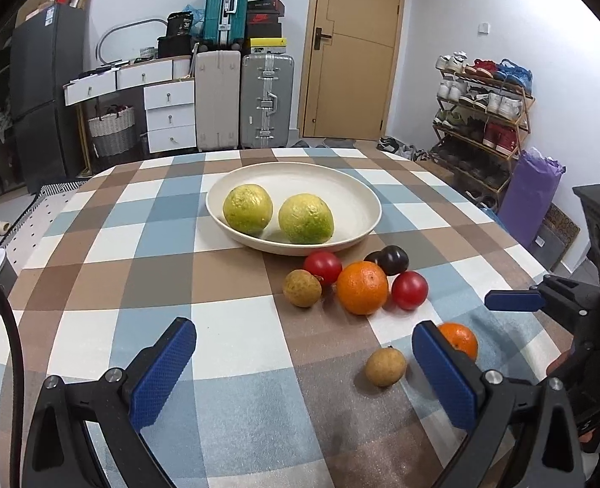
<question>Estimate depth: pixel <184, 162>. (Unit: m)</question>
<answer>~0.47 m</answer>
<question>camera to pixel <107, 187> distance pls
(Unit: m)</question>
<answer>~0.37 m</answer>
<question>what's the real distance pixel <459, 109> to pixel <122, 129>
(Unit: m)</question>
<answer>~2.65 m</answer>
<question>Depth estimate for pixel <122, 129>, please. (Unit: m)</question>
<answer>~1.48 m</answer>
